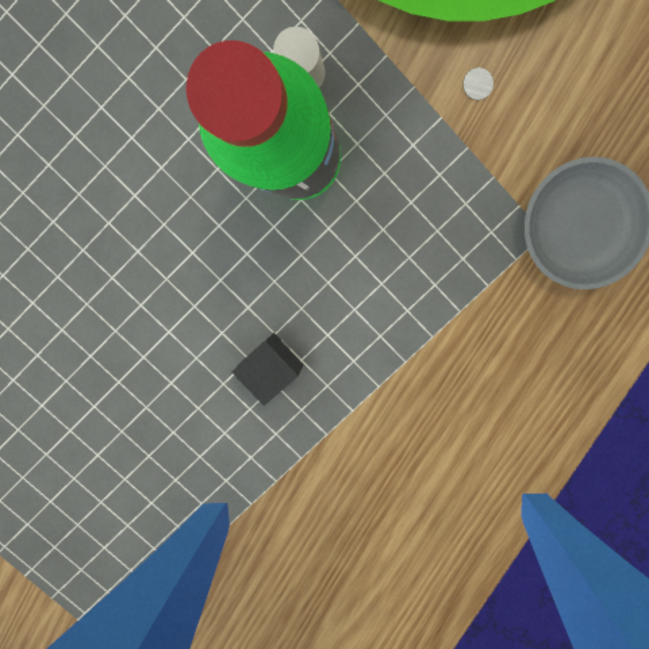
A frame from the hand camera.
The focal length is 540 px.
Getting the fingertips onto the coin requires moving 6.5 centimeters to the right, 13.2 centimeters up and 23.7 centimeters forward.
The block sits 21.5 centimeters from the gripper's fingertips.
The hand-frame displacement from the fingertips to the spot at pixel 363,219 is 0.3 centimeters to the left, 5.4 centimeters up and 23.6 centimeters forward.
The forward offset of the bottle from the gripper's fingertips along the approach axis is 7.7 centimeters.
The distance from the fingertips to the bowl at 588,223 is 27.3 centimeters.
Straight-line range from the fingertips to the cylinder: 24.7 centimeters.
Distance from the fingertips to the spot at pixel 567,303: 26.5 centimeters.
